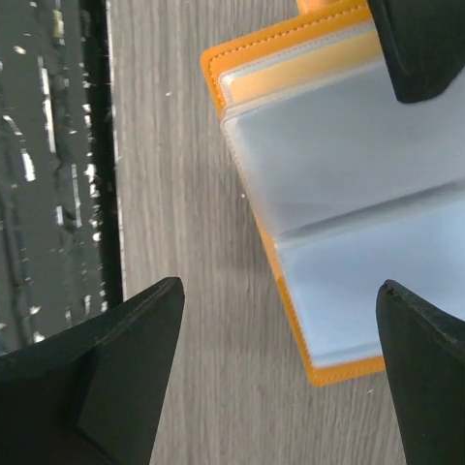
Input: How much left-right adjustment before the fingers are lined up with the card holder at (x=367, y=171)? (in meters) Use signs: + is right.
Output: 0.036
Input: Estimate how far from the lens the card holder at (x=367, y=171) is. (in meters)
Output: 0.167
